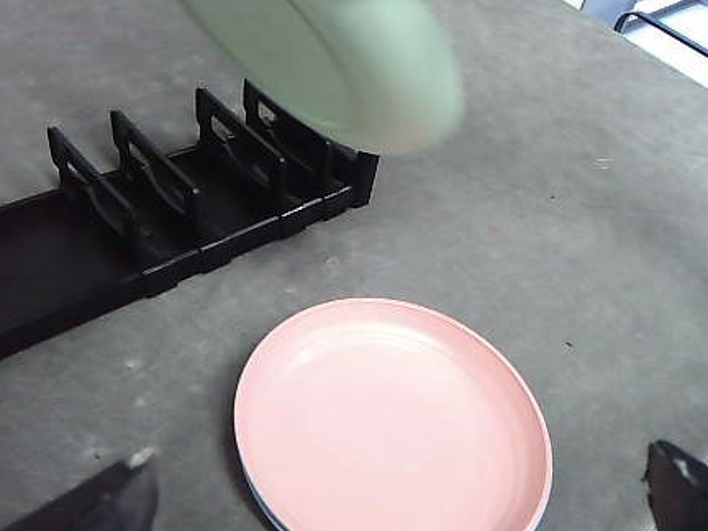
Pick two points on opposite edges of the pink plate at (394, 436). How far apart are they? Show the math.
Real size ≈ 19.9 cm
Edge pixels: (245, 367), (540, 514)
Size in the image = √((540 - 245)² + (514 - 367)²) = 330 px
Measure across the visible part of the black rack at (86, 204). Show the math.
Real size ≈ 13.0 cm
Edge pixels: (53, 128), (129, 303)
Size in the image = √((129 - 53)² + (303 - 128)²) = 191 px
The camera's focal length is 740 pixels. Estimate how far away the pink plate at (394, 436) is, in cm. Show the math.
Distance from the camera = focal length × real size / size in the image = 740 × 19.9 / 330 = 44.6 cm
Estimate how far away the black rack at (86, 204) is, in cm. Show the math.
Distance from the camera = focal length × real size / size in the image = 740 × 13.0 / 191 = 50.4 cm
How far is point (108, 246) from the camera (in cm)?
54.2
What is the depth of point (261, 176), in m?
0.610
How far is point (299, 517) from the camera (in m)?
0.427
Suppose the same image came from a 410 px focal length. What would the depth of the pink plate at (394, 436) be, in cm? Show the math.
Distance from the camera = focal length × real size / size in the image = 410 × 19.9 / 330 = 24.7 cm
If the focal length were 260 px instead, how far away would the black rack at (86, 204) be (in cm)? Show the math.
Distance from the camera = focal length × real size / size in the image = 260 × 13.0 / 191 = 17.7 cm
